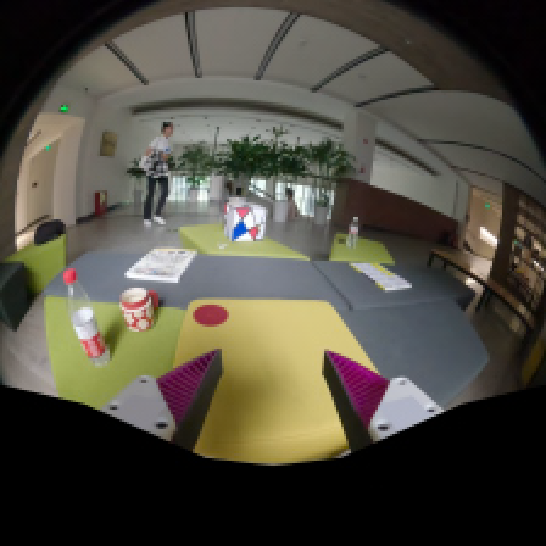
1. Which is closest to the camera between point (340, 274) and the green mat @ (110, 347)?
green mat @ (110, 347)
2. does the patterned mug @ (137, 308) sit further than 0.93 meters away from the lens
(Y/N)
N
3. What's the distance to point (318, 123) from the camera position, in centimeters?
500.6
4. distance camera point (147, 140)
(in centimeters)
531.2
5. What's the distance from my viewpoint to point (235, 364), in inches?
15.3
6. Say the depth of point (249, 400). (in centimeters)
31.7
